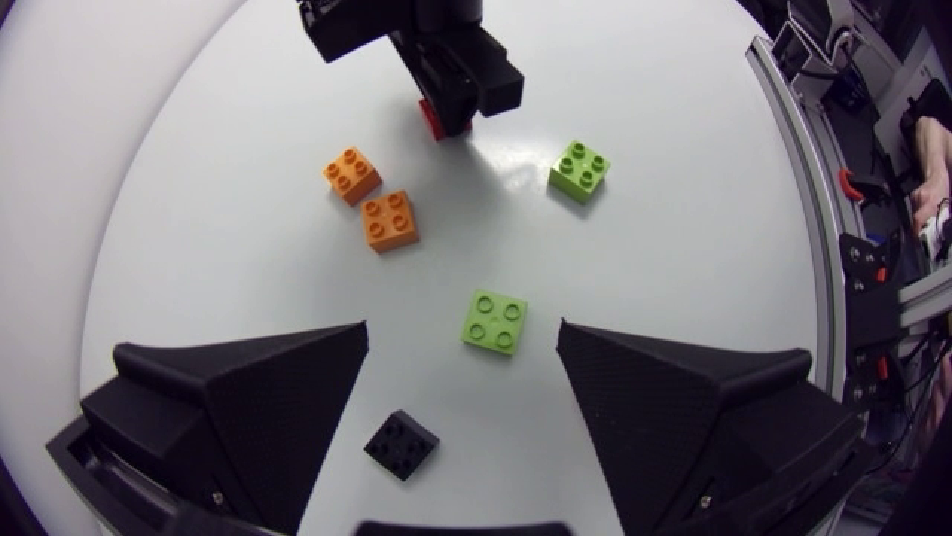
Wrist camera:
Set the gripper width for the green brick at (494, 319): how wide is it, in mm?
32 mm
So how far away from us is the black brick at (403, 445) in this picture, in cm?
16.5 cm
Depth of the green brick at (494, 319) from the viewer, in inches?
7.3 in
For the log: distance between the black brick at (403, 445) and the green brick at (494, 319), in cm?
9.1 cm
